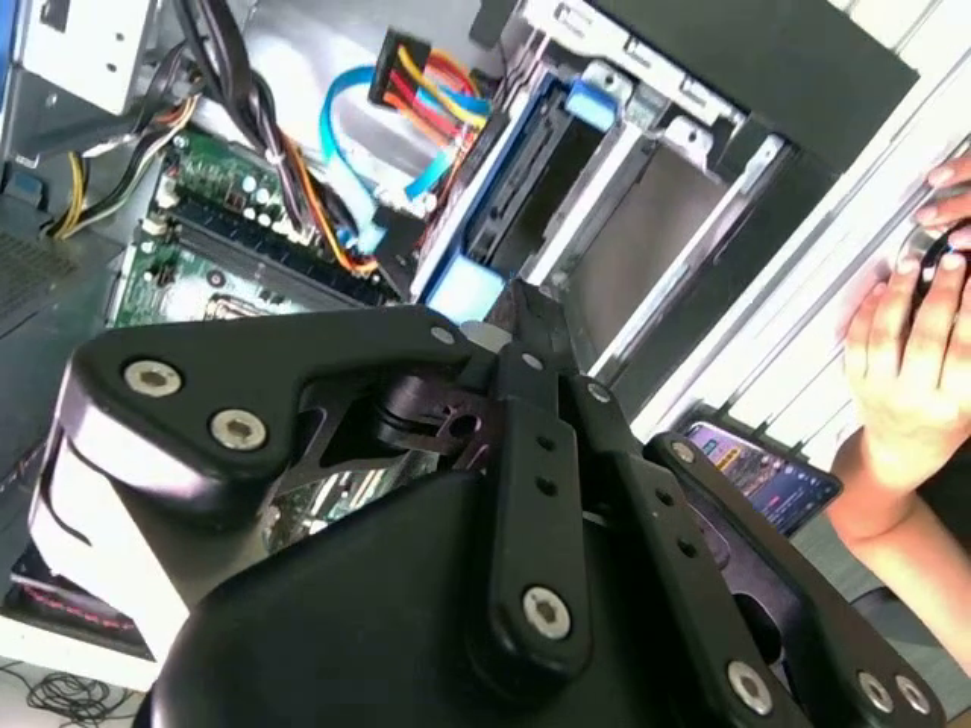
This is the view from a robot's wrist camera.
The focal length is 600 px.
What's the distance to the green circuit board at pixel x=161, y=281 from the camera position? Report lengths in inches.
14.8 inches

